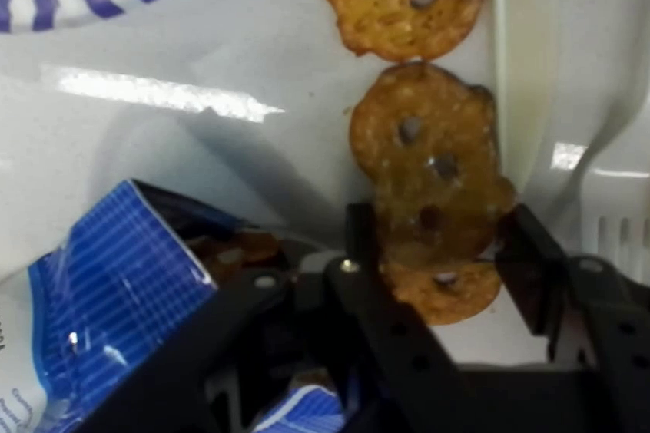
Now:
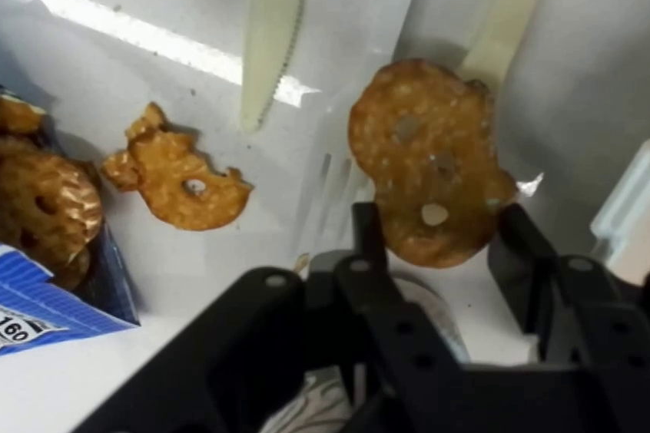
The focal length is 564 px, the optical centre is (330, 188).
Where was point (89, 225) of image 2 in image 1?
hidden
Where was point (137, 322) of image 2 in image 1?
hidden
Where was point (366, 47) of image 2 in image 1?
[635, 97]
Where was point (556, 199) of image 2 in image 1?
out of view
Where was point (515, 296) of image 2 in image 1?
on the gripper
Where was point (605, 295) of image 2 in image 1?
on the gripper
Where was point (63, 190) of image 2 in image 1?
hidden
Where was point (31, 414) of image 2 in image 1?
out of view
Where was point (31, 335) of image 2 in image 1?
out of view
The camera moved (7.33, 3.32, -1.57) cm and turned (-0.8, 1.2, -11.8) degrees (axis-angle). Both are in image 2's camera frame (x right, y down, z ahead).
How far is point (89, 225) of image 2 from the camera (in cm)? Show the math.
Same point in image 1: hidden, so can't triangulate
Estimated depth ≈ 18.7 cm
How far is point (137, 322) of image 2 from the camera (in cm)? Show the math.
Same point in image 1: hidden, so can't triangulate
Estimated depth ≈ 21.1 cm
